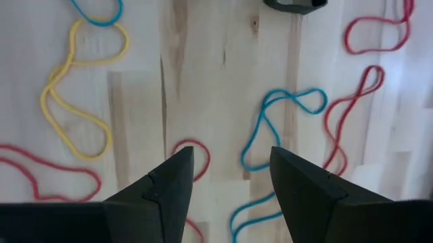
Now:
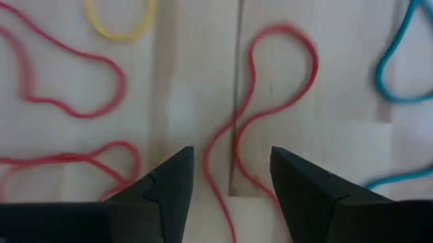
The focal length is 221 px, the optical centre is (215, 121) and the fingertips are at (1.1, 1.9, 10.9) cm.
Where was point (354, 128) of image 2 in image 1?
[231, 184]
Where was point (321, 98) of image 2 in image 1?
[213, 172]
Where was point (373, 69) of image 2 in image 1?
[240, 155]
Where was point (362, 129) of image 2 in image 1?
[235, 184]
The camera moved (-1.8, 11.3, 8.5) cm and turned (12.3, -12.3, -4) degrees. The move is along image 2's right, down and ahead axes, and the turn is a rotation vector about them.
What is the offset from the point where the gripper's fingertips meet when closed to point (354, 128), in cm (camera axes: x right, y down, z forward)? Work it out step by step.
In image 1: (231, 184)
Lens distortion: small
Corrected for the turn = (231, 184) rotated by (-12.3, 12.3, 4) degrees = (277, 246)
Shift in y = 246 - 128 = 118 px
Pixels from centre = 246 - 121 = 125 px
Depth = (focal length · move down - pixels from centre · move ahead) / shift = (221 · 11.3 - 125 · 8.5) / 118 = (2497.3 - 1062.5) / 118 = 1434.8 / 118 = 12.2 cm
Right of the camera = (x - centre x) · depth / focal length = (354 - 215) · 12.2 / 221 = 7.7 cm
Down from the camera = (y - centre y) · depth / focal length = (128 - 121) · 12.2 / 221 = 0.4 cm
From the fingertips = (right, down, depth) - fingertips = (7.7, 0.4, 12.2) - (1.1, 1.9, 10.9) = (6.6, -1.5, 1.3) cm
Between the fingers? no
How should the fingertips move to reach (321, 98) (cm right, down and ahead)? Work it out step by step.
In image 1: (213, 172)
Lens distortion: small
Corrected for the turn = (213, 172) rotated by (-12.3, 12.3, 4) degrees = (257, 229)
Shift in y = 229 - 98 = 131 px
Pixels from centre = 229 - 121 = 108 px
Depth = (focal length · move down - pixels from centre · move ahead) / shift = (221 · 11.3 - 108 · 8.5) / 131 = (2497.3 - 918) / 131 = 1579.3 / 131 = 12.1 cm
Right of the camera = (x - centre x) · depth / focal length = (321 - 215) · 12.1 / 221 = 5.8 cm
Down from the camera = (y - centre y) · depth / focal length = (98 - 121) · 12.1 / 221 = -1.3 cm
From the fingertips = (right, down, depth) - fingertips = (5.8, -1.3, 12.1) - (1.1, 1.9, 10.9) = (4.7, -3.2, 1.2) cm
Between the fingers? no
